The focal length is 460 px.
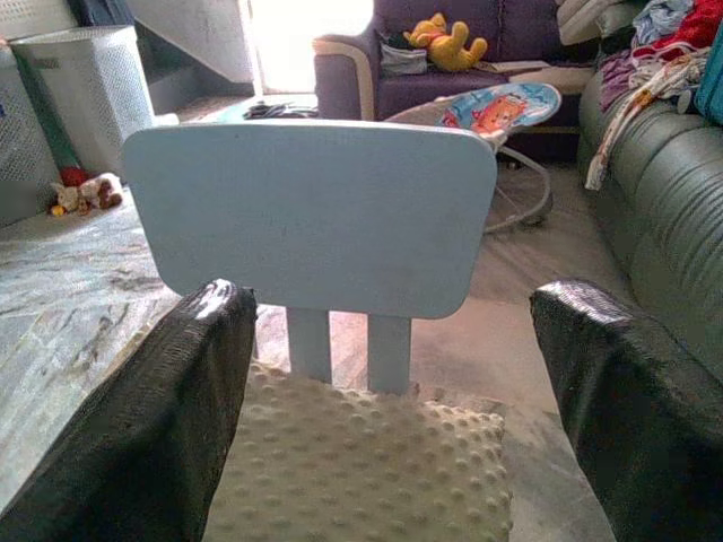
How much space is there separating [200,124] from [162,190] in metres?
0.076

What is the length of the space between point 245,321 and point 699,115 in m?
1.055

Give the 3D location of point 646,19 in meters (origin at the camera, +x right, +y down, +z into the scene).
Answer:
(0.695, -0.608, 1.114)

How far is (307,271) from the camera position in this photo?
0.436 m

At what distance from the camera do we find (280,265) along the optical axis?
1.444 ft

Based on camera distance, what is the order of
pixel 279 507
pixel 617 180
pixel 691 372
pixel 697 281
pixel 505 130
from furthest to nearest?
pixel 505 130
pixel 617 180
pixel 697 281
pixel 279 507
pixel 691 372

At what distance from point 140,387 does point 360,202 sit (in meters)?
0.344

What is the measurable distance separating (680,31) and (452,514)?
3.803 ft

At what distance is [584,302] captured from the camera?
8.5 centimetres

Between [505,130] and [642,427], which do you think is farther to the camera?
[505,130]

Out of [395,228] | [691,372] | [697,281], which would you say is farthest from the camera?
[697,281]

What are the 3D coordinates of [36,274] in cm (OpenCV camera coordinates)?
(-91.5, 1.8, 128.1)

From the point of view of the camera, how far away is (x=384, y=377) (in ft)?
1.541

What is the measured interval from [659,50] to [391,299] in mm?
1007

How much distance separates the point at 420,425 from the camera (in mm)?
395

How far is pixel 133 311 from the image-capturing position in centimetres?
113.0

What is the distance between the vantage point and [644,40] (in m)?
1.093

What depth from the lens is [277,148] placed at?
1.291ft

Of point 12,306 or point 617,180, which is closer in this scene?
point 617,180

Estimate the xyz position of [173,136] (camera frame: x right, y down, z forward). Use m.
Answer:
(-0.169, -0.118, 0.408)

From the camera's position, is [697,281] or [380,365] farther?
[697,281]

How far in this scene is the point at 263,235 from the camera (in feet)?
1.409

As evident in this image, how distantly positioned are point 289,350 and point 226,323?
0.412 meters
